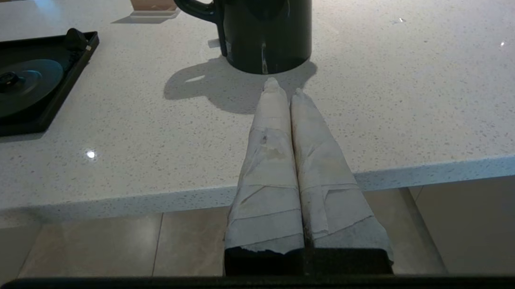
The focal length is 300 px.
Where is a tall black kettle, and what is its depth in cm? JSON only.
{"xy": [266, 7], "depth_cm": 37.8}
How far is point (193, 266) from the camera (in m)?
1.082
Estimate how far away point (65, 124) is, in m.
0.399
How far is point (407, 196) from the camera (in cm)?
116.1
